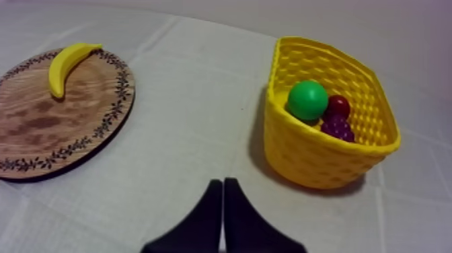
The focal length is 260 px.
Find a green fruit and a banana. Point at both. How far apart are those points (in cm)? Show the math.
Green fruit: pixel (308, 95), depth ≈ 37.6 cm
Banana: pixel (71, 55), depth ≈ 38.4 cm
Difference across the image ≈ 40.4 cm
Depth difference = 38.4 - 37.6 = 0.8 cm
Distance = √(difference across the image² + depth difference²) = √(40.4² + 0.8²) = 40.4 cm
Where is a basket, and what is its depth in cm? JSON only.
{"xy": [319, 161], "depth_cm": 27.1}
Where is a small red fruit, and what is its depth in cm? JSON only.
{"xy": [337, 107], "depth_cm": 39.7}
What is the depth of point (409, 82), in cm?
60.8
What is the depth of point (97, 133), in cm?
31.0
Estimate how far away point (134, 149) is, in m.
0.319
